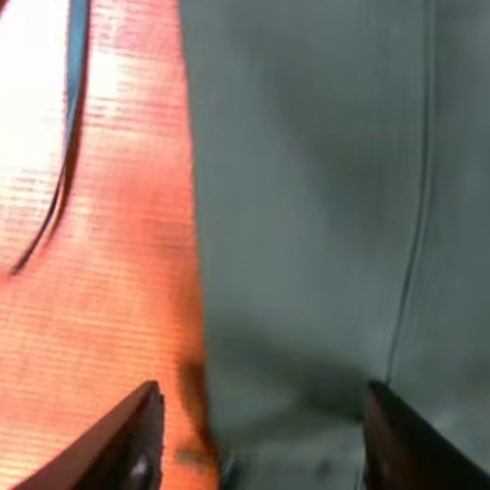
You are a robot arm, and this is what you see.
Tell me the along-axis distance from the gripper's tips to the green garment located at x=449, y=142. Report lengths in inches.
0.7 inches
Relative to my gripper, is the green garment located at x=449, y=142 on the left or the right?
Right
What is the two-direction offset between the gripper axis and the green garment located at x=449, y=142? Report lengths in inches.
1.5 inches to the right, 2.1 inches up
